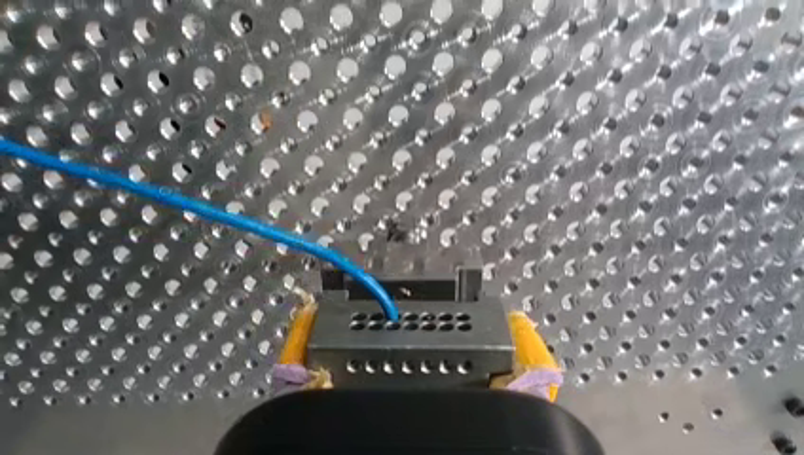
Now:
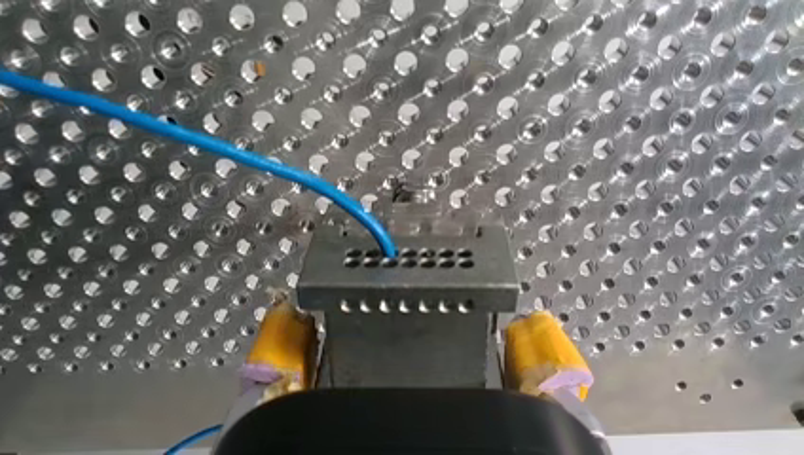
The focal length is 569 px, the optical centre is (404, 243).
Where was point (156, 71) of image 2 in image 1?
[173, 122]
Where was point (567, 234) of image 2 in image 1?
[550, 270]
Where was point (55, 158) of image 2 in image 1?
[79, 201]
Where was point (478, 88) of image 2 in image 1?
[464, 137]
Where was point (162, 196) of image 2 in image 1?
[176, 236]
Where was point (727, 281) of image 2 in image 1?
[700, 314]
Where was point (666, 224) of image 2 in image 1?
[640, 261]
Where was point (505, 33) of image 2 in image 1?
[486, 89]
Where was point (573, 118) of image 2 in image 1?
[550, 164]
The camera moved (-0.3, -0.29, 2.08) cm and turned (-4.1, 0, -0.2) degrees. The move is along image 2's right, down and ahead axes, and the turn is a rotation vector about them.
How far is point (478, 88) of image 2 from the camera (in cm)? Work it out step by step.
Match in image 1: (464, 137)
Lens distortion: small
Corrected for the turn = (464, 137) rotated by (4.1, 0, 0.2) degrees = (465, 94)
Parallax in x = 465 - 478 = -13 px
Pixels from centre = 465 - 404 = 61 px
Depth = (focal length * move right - pixels from centre * move ahead) / parallax = (569 * (-0.3) - 61 * 2.08) / (-13) = (-170.7 - 126.88) / (-13) = -297.58 / (-13) = 22.9 cm
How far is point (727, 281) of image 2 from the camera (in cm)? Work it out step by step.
Match in image 1: (700, 314)
Lens distortion: small
Corrected for the turn = (700, 314) rotated by (4.1, 0, 0.2) degrees = (698, 274)
Parallax in x = 698 - 727 = -29 px
Pixels from centre = 698 - 404 = 294 px
Depth = (focal length * move right - pixels from centre * move ahead) / parallax = (569 * (-0.3) - 294 * 2.08) / (-29) = (-170.7 - 611.52) / (-29) = -782.22 / (-29) = 27.0 cm
